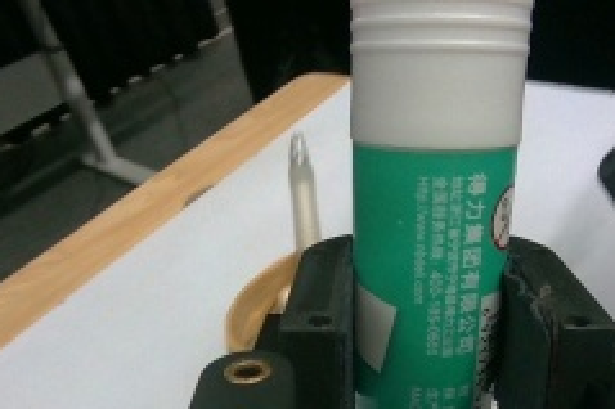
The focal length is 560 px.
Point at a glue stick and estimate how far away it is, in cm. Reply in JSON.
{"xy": [441, 6], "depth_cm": 7.5}
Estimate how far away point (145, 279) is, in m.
0.383
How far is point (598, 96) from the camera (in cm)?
49.0
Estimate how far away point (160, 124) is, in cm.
198.2
